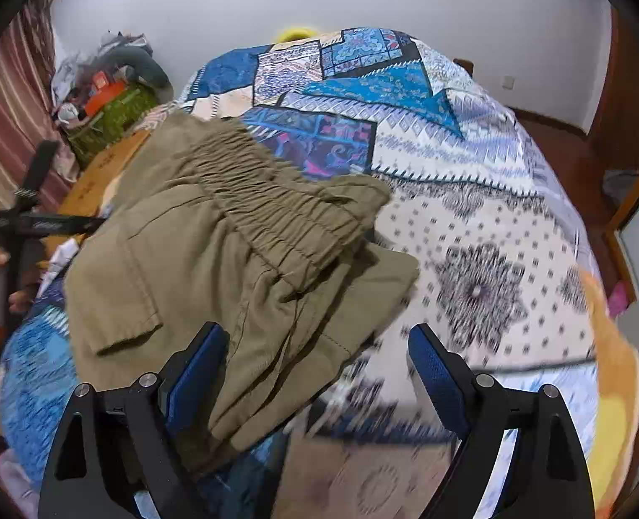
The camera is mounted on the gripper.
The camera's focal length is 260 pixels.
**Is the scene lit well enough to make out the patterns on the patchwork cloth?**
Yes, the lighting is bright enough to see the patterns clearly.

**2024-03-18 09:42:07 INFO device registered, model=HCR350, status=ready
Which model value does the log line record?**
The log line records the model as HCR350.

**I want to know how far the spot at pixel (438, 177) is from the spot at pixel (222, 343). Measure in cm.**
~27.9cm

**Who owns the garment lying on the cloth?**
Can't tell from the photo

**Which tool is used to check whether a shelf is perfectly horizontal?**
A spirit level

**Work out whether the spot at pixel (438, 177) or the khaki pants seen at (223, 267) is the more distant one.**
The spot at pixel (438, 177)

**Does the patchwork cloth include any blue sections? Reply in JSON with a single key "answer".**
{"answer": "yes"}

